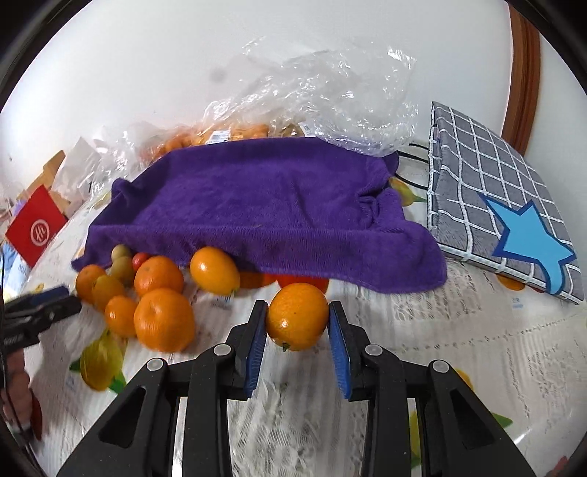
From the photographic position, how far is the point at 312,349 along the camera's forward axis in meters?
0.13

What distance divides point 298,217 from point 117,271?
7.09 inches

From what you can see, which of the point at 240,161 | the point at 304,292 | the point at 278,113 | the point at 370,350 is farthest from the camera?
the point at 278,113

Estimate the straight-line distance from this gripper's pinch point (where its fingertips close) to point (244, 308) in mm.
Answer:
46

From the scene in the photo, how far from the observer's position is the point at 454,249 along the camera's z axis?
0.15 m

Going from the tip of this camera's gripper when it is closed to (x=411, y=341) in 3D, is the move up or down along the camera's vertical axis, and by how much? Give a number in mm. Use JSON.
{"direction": "down", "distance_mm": 23}

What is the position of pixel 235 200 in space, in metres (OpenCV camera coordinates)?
(-0.070, -0.055, 0.243)

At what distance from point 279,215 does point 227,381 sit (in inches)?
6.78

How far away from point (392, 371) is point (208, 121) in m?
0.50

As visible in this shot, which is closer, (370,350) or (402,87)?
(370,350)

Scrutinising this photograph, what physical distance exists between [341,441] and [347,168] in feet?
0.92

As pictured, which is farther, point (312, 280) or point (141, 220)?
point (141, 220)

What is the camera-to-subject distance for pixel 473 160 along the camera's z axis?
0.752 feet

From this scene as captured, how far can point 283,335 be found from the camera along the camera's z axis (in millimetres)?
97

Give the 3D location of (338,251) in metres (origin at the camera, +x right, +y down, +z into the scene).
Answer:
(0.027, 0.001, 0.148)

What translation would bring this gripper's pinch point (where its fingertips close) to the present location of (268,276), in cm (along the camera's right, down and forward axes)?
(-2.4, -1.6, 4.2)

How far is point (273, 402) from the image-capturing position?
10.5cm

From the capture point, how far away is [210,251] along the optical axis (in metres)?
0.15

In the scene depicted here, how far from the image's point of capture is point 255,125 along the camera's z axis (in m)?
0.37

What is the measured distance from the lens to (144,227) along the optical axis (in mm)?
169

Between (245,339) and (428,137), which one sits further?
(428,137)

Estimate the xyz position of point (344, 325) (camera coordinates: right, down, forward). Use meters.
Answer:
(0.020, 0.032, 0.090)

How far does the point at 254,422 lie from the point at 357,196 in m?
0.21

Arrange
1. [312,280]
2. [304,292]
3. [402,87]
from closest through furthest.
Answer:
[304,292] < [312,280] < [402,87]

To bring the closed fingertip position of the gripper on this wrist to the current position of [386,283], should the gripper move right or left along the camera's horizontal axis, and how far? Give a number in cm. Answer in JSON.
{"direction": "right", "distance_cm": 6.0}

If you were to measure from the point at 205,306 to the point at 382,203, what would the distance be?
0.17m

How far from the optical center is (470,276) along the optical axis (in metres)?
0.15
